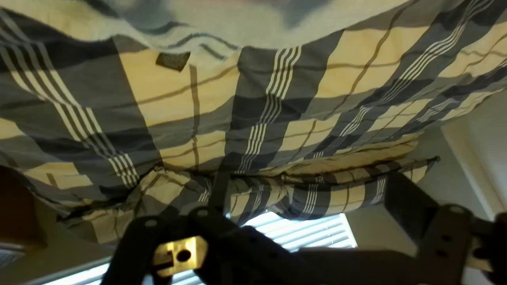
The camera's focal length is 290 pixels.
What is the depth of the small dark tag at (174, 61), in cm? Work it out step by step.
Physical size ≈ 3.4 cm
Edges: (155, 61), (187, 61)
Apparent size = 187 − 155 = 32 px
Depth = focal length × physical size ÷ apparent size = 290 × 3.4 ÷ 32 = 30.8 cm
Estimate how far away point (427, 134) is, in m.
1.435
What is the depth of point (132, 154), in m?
0.522
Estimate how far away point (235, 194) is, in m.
0.977
